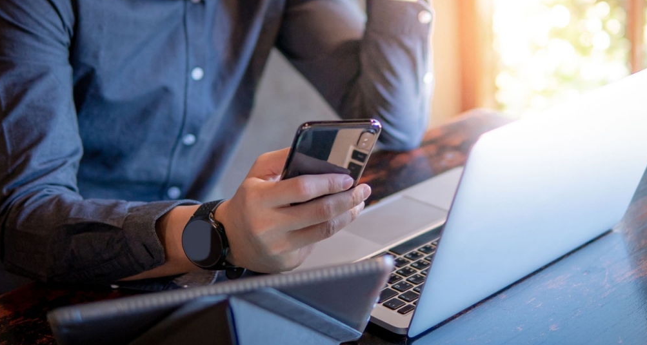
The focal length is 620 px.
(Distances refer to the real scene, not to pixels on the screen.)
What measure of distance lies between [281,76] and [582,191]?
183 centimetres

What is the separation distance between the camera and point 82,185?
115 cm

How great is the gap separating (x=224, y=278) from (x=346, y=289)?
348 millimetres

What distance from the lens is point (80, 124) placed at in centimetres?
110

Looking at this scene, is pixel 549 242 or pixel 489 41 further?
pixel 489 41

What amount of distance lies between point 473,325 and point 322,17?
0.90 m

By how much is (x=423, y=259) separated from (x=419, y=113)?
59cm

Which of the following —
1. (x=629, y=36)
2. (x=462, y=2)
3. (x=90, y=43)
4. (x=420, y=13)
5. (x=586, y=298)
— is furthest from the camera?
(x=462, y=2)

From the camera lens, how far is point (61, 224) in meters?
0.82

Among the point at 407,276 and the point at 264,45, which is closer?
the point at 407,276

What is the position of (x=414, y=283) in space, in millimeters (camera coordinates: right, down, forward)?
(107, 131, 734)

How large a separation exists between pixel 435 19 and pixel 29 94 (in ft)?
7.77

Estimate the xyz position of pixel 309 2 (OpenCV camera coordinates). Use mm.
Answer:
(-32, -382, 1404)

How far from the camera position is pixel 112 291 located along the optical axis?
82 centimetres

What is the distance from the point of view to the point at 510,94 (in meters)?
3.07

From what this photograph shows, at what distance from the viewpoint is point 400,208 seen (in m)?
1.00

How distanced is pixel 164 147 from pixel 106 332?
30.5 inches

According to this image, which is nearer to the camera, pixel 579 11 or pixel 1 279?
pixel 1 279

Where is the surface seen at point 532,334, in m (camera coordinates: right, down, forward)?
(0.21, 0.17, 0.64)

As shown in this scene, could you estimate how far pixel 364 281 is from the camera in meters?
0.48

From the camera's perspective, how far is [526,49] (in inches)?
116

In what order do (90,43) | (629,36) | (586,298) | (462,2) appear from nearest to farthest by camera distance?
(586,298) < (90,43) < (629,36) < (462,2)

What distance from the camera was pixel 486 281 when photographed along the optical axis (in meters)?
0.69
